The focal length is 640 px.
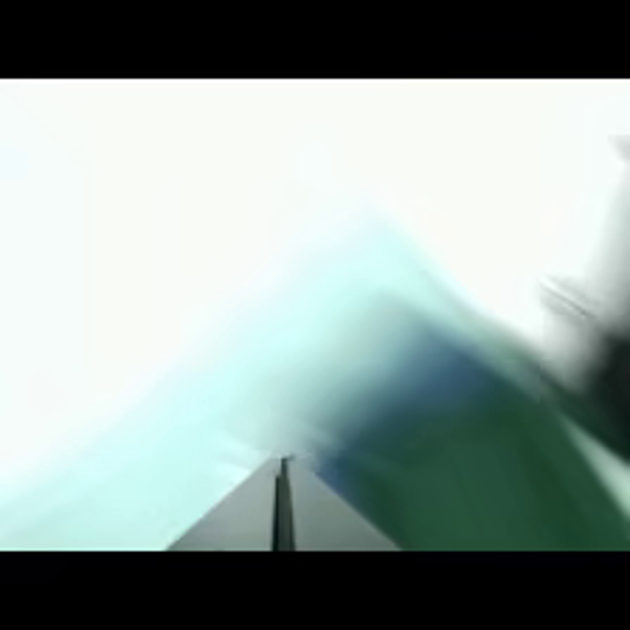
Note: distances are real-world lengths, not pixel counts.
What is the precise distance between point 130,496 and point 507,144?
0.402 metres

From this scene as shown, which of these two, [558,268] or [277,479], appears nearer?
[277,479]

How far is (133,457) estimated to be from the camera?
525 millimetres

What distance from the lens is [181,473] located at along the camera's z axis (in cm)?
51.9

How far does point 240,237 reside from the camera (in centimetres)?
50.8

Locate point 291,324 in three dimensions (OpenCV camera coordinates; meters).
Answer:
(0.014, -0.020, 0.505)

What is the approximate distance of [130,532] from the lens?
20.71 inches

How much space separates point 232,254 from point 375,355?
0.138m

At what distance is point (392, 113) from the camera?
0.495 m

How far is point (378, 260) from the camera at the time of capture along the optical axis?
495 millimetres

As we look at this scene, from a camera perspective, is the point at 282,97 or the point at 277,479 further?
the point at 282,97

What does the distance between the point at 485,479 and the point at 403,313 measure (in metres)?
0.138

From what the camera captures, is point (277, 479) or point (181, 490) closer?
point (277, 479)

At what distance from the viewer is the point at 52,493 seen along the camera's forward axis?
0.535 m

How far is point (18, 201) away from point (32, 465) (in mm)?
218

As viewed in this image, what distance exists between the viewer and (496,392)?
48.2 cm

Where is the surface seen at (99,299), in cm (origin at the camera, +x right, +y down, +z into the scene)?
(-14.1, -4.1, 52.3)

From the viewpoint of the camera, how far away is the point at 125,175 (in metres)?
0.515

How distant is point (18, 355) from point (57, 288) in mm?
66

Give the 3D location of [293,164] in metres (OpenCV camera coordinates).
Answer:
(0.016, -0.145, 0.505)

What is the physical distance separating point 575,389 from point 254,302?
0.816 feet
